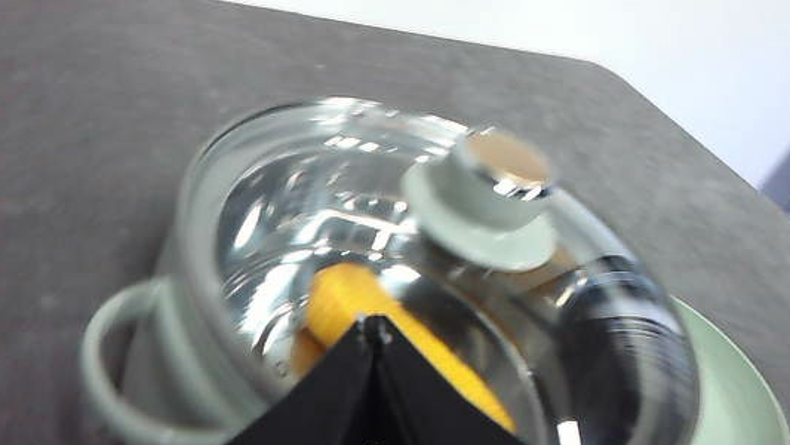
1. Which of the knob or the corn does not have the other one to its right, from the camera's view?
The knob
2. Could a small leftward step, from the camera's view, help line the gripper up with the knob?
No
